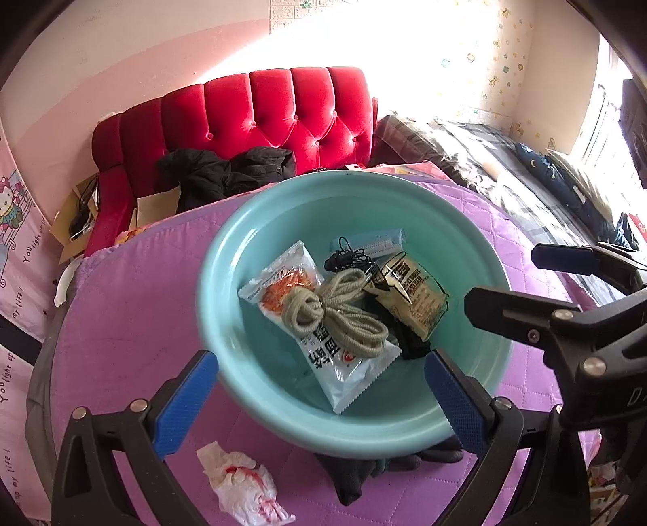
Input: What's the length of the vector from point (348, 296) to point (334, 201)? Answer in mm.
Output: about 127 millimetres
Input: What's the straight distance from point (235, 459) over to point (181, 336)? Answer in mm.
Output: about 147 millimetres
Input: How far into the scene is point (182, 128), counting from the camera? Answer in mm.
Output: about 716 millimetres
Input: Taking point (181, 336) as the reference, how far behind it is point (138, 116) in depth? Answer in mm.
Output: about 374 millimetres
